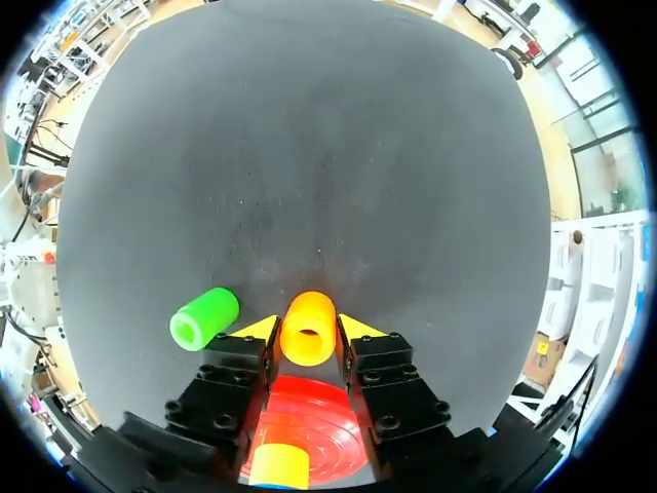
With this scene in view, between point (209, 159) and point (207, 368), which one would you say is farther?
point (209, 159)

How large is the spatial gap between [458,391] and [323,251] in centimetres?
19.1

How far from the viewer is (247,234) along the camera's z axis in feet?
0.46

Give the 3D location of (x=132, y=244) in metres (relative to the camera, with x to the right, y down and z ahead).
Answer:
(-0.159, 0.004, 0.138)

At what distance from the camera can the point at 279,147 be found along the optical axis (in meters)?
0.14

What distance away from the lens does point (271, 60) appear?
0.14 m

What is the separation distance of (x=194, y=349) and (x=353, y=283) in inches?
4.10

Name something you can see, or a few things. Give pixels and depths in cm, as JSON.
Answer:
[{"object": "orange cylinder", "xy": [307, 326], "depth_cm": 9.2}]

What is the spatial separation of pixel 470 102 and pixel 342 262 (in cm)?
21.0

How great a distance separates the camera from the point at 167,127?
0.465ft

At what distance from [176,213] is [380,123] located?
169 mm

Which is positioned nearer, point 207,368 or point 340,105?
point 207,368

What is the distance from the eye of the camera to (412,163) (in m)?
0.14

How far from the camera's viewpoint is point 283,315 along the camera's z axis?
0.453ft

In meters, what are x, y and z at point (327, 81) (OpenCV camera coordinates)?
(0.009, -0.130, 0.144)

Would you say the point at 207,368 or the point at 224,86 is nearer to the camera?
the point at 207,368

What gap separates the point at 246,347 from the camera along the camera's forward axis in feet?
0.24

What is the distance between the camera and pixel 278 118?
0.467 feet
